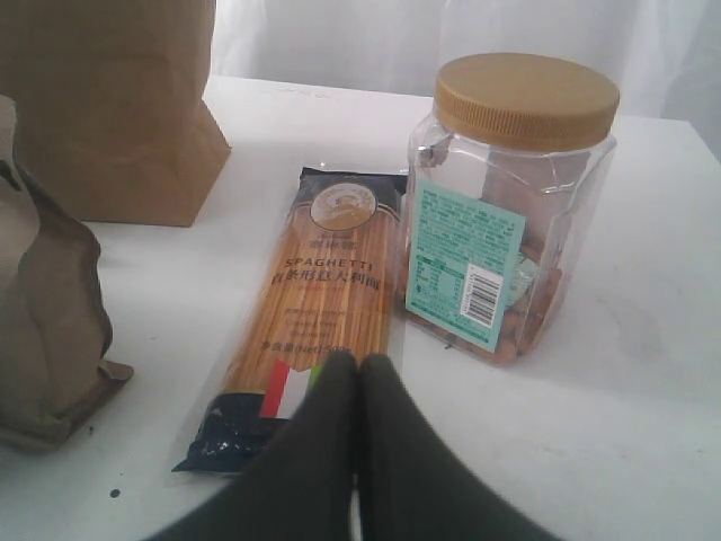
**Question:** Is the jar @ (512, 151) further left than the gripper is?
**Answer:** nope

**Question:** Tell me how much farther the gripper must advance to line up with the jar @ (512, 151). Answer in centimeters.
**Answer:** 16.8 centimeters

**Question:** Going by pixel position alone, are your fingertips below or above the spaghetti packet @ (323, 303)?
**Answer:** below

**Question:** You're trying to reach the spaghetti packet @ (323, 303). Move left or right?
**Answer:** left

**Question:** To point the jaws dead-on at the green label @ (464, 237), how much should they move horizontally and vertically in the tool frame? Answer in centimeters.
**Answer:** right: 6.2 centimeters, down: 3.2 centimeters

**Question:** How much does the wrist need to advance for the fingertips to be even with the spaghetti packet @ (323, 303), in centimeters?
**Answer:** 21.0 centimeters

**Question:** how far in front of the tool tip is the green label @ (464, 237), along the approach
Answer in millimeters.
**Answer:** 190 millimeters

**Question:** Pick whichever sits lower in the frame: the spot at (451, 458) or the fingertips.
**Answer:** the spot at (451, 458)

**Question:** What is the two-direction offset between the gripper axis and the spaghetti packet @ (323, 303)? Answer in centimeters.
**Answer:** left: 1.9 centimeters, down: 8.2 centimeters

